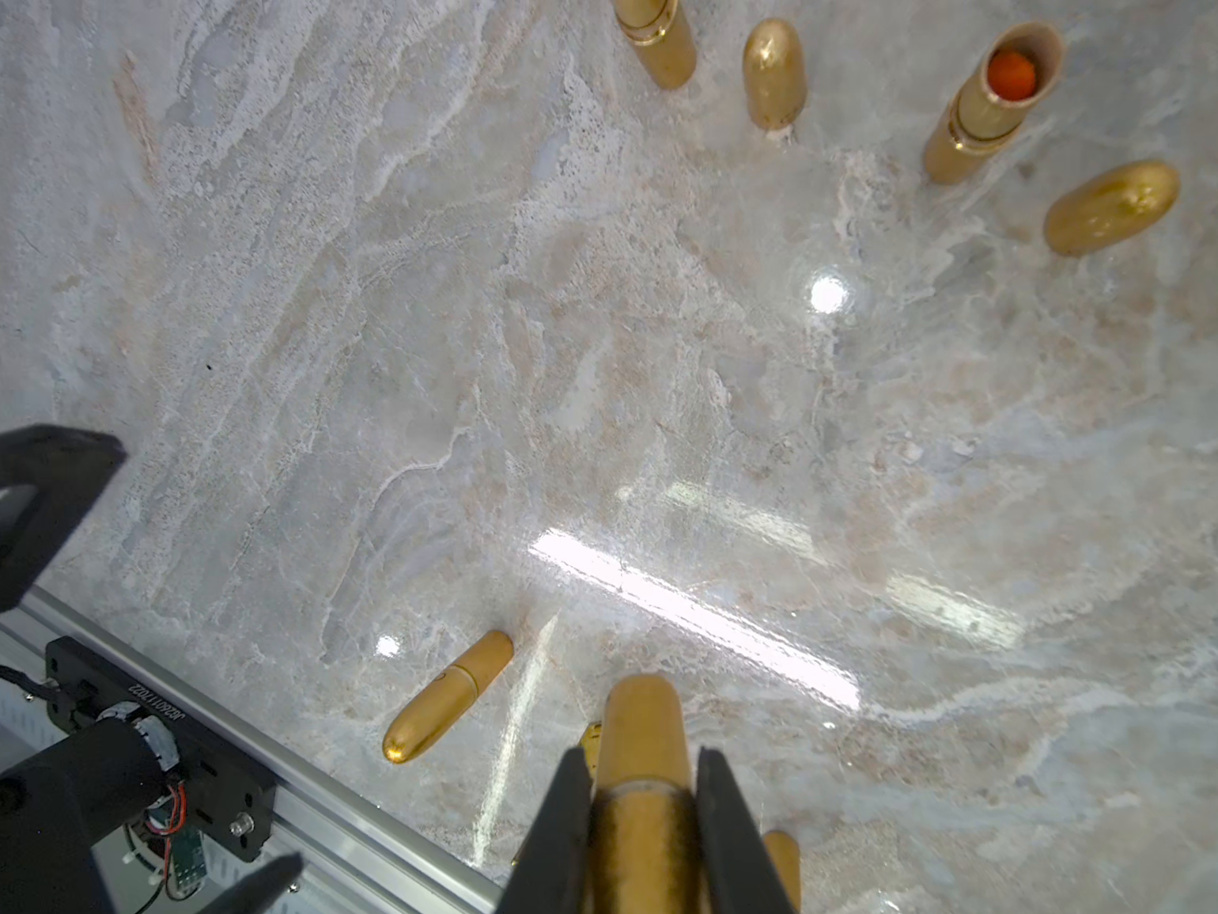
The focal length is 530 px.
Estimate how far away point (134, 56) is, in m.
0.258
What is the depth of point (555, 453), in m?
0.237
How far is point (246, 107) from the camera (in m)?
0.246
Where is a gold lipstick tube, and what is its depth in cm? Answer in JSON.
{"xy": [449, 695], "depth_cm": 22.2}
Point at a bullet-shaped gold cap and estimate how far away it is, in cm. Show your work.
Location: (771, 52)
Opposite edges: (744, 76), (804, 71)
Size in the image = sqrt((804 - 744)**2 + (76 - 71)**2) = 60 px
Actual size ~ 1.8 cm
Depth = focal length * actual size / size in the image = 530 * 1.8 / 60 = 15.9 cm
